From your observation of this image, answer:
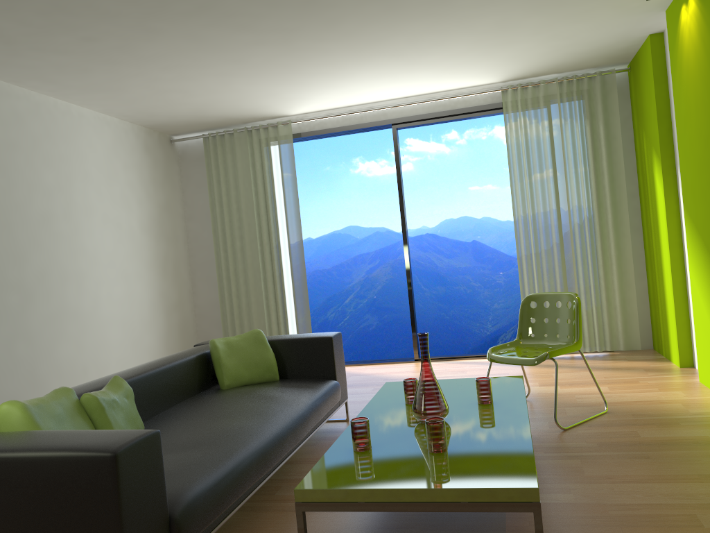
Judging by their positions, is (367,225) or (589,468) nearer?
(589,468)

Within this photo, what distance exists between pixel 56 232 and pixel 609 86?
494 centimetres

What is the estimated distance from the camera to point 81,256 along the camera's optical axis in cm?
510

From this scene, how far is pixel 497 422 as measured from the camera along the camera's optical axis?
2649mm

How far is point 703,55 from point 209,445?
11.6 ft

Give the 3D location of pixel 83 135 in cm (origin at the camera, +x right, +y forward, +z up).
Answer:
(-233, 527, 112)

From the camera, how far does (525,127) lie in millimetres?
5814

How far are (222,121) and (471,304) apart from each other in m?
7.35

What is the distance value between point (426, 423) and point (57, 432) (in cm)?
130

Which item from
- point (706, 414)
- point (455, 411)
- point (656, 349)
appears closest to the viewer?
point (455, 411)

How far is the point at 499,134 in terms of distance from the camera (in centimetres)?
1196

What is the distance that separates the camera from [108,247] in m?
5.46

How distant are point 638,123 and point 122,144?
4.73 metres

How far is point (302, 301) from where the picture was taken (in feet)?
21.0

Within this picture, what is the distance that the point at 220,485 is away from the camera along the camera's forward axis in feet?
7.62

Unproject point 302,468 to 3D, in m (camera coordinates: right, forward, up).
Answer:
(-0.29, 3.36, -1.10)

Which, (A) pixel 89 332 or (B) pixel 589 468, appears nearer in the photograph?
(B) pixel 589 468

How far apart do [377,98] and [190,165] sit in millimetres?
2244

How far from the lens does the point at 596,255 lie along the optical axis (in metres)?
5.72

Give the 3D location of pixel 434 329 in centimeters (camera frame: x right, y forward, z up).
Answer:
(160, 1238, -126)

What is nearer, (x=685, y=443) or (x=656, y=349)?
(x=685, y=443)

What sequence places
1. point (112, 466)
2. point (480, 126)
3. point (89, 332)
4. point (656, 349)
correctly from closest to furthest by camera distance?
point (112, 466) < point (89, 332) < point (656, 349) < point (480, 126)

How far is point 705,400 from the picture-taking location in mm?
3902
